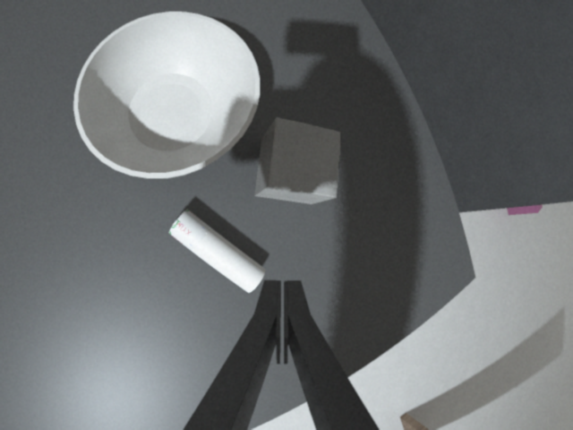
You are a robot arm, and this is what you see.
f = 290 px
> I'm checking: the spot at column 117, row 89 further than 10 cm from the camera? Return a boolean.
True
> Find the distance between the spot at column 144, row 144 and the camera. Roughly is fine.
19 cm.
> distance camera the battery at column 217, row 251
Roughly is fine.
19 cm.
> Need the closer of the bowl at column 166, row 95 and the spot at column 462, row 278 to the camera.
The bowl at column 166, row 95.
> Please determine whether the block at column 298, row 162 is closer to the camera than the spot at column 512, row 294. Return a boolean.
True
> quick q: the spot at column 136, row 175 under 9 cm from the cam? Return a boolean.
False
